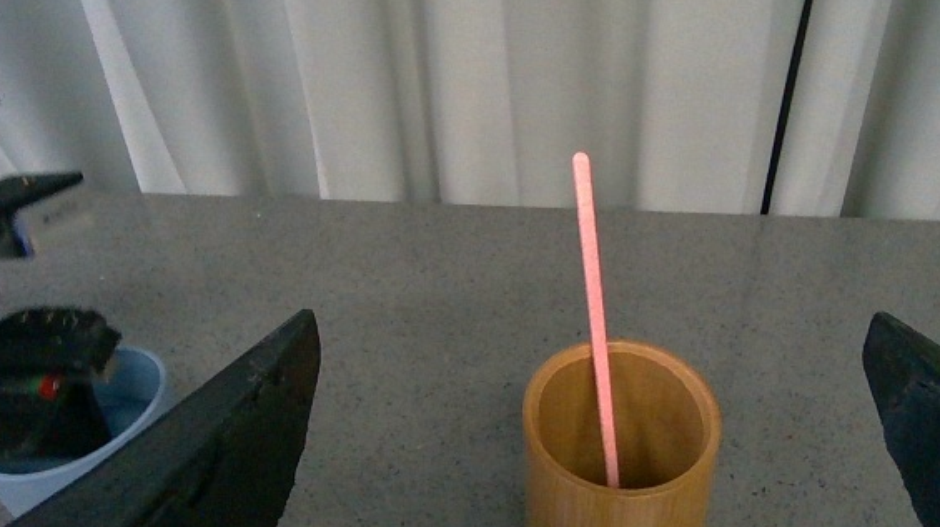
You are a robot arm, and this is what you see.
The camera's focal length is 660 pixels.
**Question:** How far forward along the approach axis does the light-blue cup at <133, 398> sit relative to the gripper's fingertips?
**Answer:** Something like 6 inches.

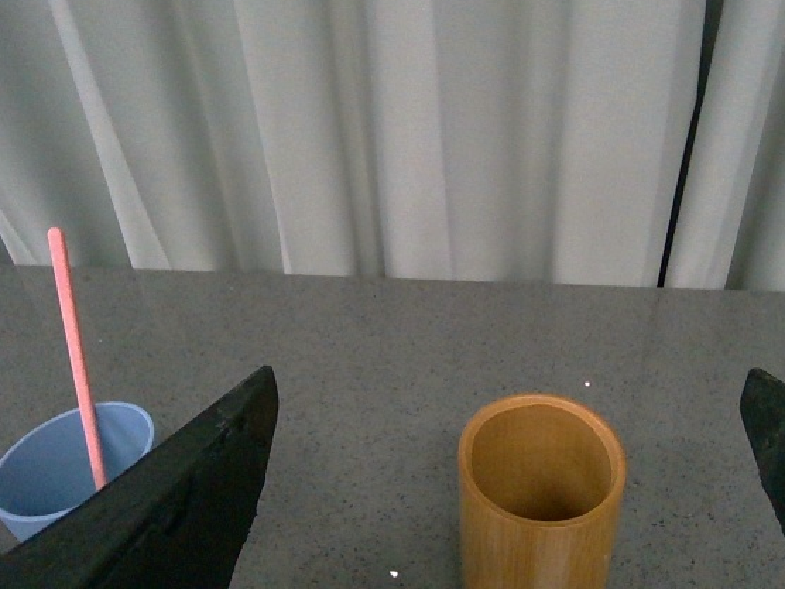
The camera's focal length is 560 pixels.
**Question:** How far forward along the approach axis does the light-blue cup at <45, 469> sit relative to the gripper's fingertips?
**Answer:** Something like 6 inches.

